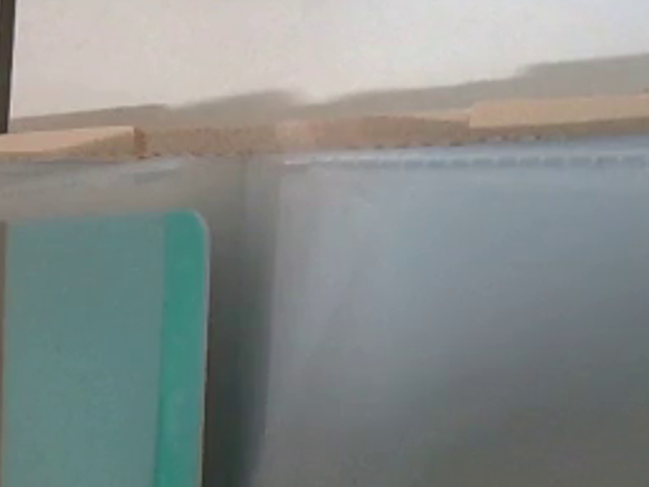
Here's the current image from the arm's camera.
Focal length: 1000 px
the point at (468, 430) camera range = 3.3 in
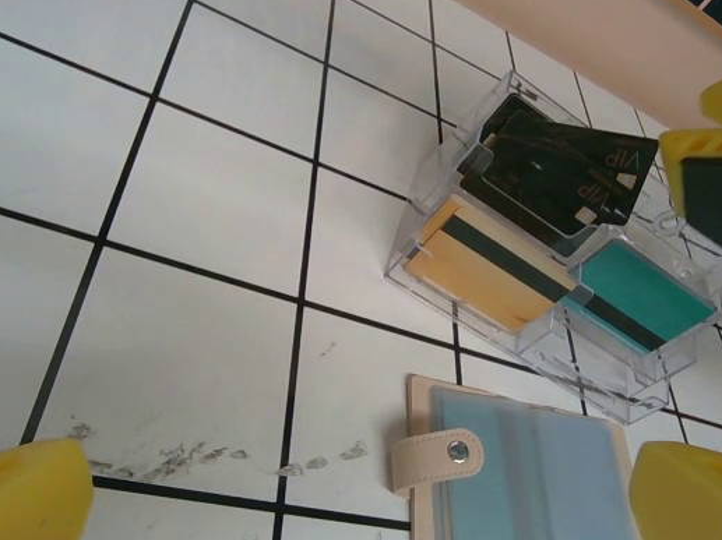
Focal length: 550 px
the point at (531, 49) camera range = 23.4 in
